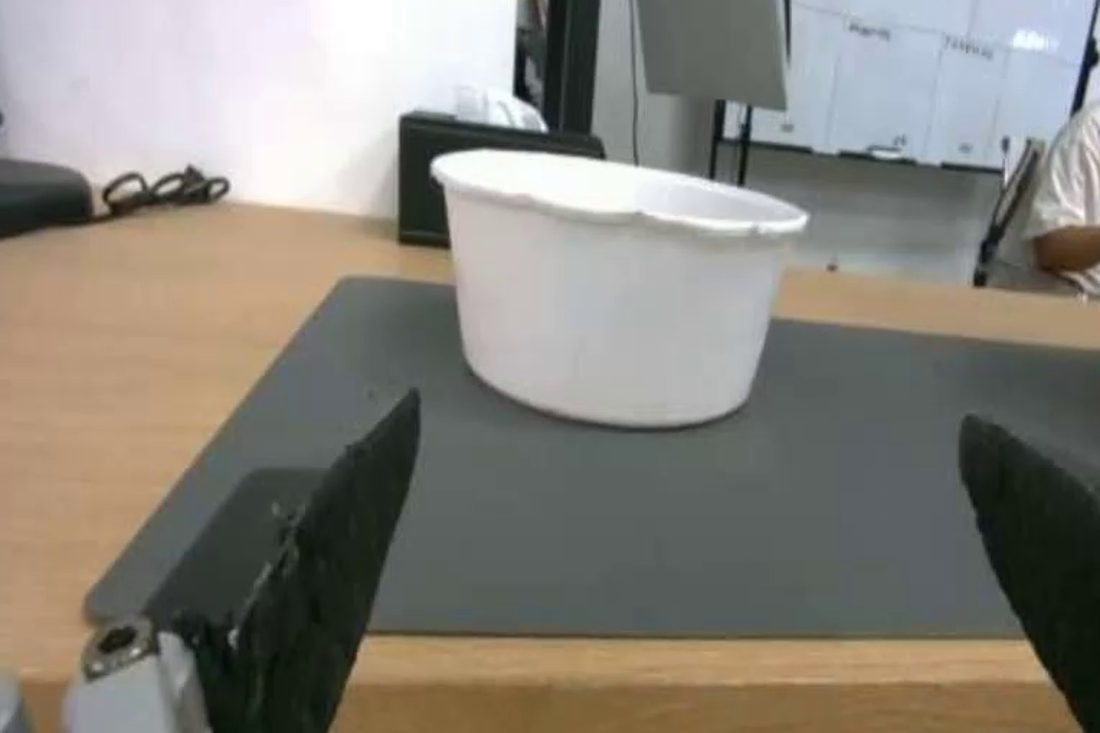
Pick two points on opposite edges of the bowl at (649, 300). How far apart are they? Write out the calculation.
Actual size ≈ 18.4 cm
Endpoints: (454, 266), (769, 321)
Apparent size = √((769 - 454)² + (321 - 266)²) = 320 px
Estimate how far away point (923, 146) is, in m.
3.001
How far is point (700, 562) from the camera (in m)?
0.299
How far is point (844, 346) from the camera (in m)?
0.603
